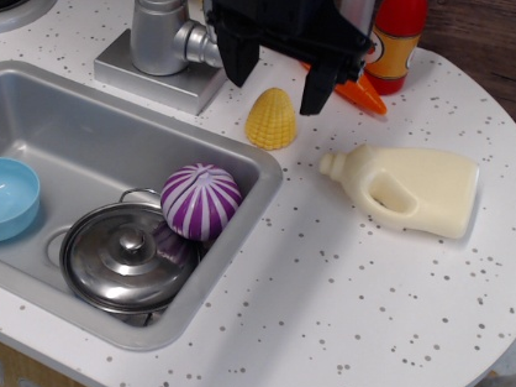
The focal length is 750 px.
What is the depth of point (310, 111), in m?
0.47
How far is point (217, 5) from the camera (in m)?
0.46
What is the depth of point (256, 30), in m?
0.45
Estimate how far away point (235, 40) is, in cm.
45.2
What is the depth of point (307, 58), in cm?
44.3
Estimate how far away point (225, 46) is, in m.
0.46
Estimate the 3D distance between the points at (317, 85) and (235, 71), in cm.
6.0
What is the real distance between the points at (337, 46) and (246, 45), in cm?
7.2
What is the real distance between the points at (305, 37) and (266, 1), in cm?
3.0
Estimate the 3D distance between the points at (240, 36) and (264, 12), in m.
0.03
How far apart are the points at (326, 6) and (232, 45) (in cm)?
6.0
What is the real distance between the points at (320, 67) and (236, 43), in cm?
5.5
